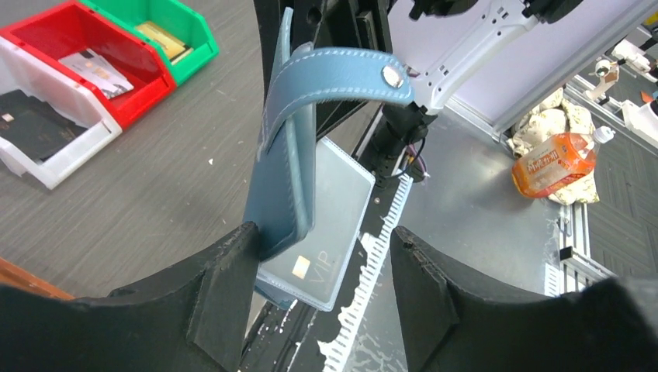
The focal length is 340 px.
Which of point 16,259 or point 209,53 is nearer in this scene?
point 16,259

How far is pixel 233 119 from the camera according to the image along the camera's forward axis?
1.945ft

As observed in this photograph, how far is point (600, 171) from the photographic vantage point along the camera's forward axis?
0.974 metres

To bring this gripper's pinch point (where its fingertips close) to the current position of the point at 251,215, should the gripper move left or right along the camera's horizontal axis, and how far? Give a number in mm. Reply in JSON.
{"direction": "left", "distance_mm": 33}

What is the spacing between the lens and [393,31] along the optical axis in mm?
822

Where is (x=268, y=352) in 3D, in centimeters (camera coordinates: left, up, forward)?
(7.9, -21.4, 43.5)

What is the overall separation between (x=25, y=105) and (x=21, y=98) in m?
0.014

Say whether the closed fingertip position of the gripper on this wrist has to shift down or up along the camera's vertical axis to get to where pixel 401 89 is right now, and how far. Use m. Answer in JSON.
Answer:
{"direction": "up", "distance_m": 0.054}

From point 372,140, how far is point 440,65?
0.677ft

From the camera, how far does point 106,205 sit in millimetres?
450

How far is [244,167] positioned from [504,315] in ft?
1.749

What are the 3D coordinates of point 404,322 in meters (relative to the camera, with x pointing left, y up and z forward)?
(-0.027, -0.047, 0.117)

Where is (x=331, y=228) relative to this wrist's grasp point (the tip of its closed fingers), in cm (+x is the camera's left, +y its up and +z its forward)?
(-0.4, -0.6, 5.1)

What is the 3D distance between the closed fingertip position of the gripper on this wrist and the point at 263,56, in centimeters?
10.9

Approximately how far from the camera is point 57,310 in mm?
41

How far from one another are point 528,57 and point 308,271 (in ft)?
2.557

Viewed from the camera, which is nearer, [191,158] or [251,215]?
[251,215]

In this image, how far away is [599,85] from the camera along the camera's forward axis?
1.100 m

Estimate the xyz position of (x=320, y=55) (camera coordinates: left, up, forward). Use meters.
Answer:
(0.003, 0.047, 0.118)

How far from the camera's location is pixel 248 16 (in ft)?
2.445

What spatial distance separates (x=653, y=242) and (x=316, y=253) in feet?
3.705

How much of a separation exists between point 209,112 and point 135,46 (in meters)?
0.143

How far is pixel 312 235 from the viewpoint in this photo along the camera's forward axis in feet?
0.632

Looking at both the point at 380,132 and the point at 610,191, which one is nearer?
the point at 380,132

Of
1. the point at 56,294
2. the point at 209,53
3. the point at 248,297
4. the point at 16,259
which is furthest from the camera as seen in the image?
the point at 209,53

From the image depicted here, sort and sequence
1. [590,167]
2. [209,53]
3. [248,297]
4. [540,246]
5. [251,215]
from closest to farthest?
[248,297] → [251,215] → [209,53] → [590,167] → [540,246]

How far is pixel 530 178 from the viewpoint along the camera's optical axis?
0.747 m
